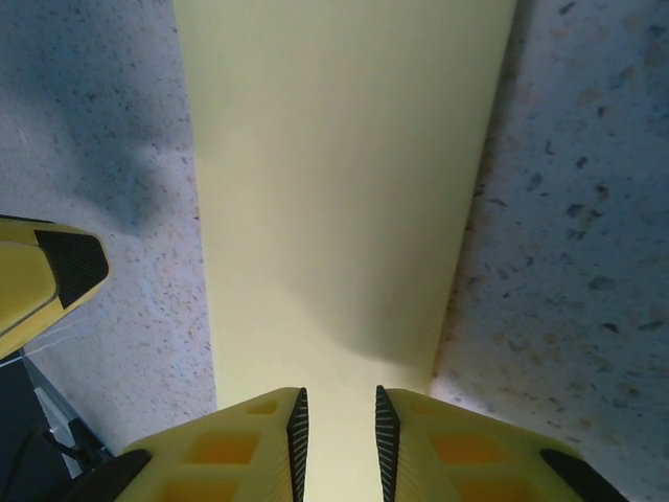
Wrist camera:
How far should I advance the hand so its fingertips are level with the yellow slab at (340, 112)? In inches, please. Answer: 1 in
